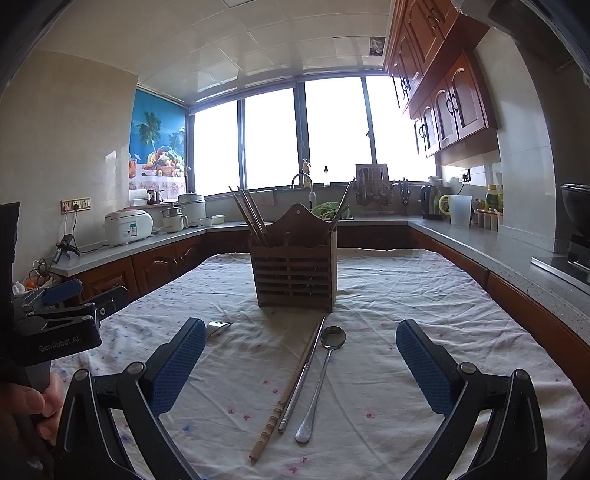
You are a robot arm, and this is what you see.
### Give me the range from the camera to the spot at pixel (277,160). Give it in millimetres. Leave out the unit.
2218

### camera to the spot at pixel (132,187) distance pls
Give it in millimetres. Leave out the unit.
1610

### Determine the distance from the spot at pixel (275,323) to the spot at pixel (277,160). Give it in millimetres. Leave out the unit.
2096

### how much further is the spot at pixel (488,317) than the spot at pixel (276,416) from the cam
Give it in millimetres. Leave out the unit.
87

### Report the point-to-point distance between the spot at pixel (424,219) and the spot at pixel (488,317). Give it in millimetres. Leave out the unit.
1228

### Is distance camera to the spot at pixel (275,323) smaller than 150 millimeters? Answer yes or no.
no

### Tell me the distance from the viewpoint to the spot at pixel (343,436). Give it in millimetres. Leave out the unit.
137

